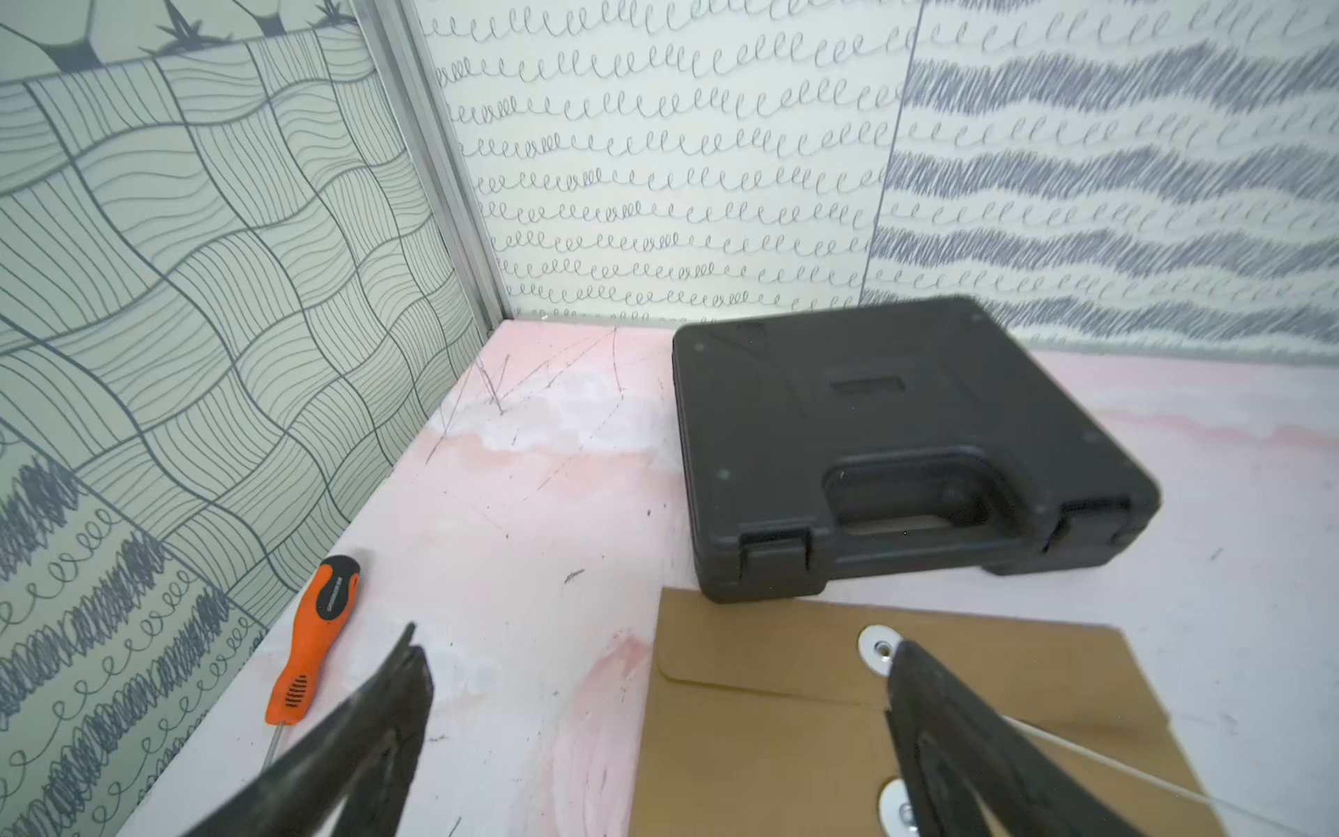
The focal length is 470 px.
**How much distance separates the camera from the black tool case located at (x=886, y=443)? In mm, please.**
261 mm

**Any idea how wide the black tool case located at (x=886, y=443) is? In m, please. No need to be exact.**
0.22 m

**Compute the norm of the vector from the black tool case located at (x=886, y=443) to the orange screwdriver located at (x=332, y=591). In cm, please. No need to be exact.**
33 cm

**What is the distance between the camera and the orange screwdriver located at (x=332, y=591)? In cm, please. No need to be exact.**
28 cm

